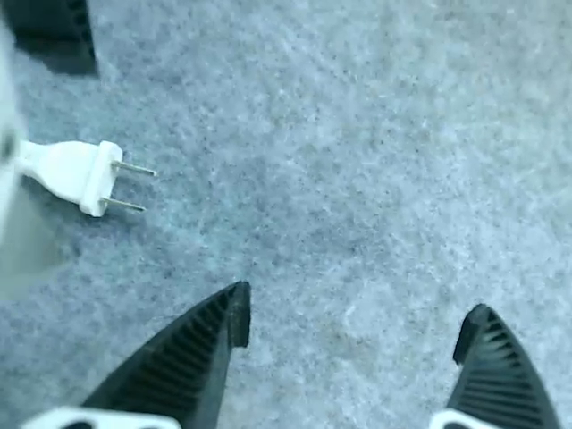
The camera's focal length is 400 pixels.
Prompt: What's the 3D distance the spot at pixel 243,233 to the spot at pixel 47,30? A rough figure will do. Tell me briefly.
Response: 9 cm

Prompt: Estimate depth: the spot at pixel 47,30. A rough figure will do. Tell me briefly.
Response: Depth: 13 cm.

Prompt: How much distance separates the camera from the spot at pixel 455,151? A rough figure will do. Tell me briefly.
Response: Around 14 cm.

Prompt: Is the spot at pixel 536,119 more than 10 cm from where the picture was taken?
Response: yep

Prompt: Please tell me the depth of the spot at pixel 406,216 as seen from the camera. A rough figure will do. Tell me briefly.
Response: I'd say 14 cm.

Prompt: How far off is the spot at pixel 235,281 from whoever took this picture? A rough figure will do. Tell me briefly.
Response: It's 13 cm away.

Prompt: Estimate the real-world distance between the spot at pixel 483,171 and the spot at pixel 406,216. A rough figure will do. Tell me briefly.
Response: Close to 3 cm.

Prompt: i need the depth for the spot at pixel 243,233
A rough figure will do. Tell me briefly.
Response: It's roughly 13 cm from the lens.

